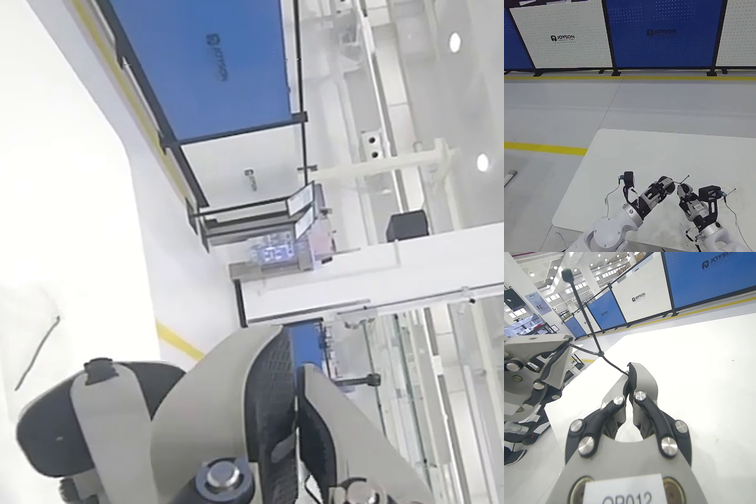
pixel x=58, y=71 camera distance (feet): 2
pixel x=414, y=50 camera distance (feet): 16
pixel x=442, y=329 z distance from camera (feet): 16
